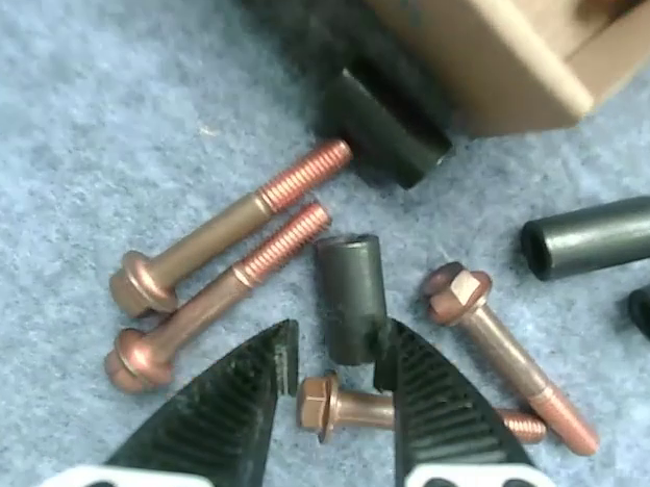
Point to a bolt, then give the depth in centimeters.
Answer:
(351,407), 13.4 centimeters

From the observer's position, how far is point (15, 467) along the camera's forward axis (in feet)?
0.494

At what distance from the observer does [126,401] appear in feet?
0.479

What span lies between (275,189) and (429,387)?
64 mm

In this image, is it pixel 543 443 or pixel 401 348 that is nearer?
pixel 401 348

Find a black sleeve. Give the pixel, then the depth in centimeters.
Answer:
[351, 297], 12.5 centimeters

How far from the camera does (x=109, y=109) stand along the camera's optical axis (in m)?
0.133

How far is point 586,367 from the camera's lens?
0.142 metres

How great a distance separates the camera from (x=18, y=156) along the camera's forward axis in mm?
135

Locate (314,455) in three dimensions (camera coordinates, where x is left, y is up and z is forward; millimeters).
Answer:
(3, -67, 149)

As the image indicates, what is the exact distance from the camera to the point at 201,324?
0.434 ft

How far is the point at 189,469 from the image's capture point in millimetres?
79

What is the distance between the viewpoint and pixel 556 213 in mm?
135

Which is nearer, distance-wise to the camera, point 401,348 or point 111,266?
point 401,348

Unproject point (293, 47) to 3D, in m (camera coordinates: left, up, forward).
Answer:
(0.009, 0.054, 0.130)

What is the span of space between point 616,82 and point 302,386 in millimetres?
107

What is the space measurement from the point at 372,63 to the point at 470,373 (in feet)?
0.311

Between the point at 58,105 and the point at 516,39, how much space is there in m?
0.119
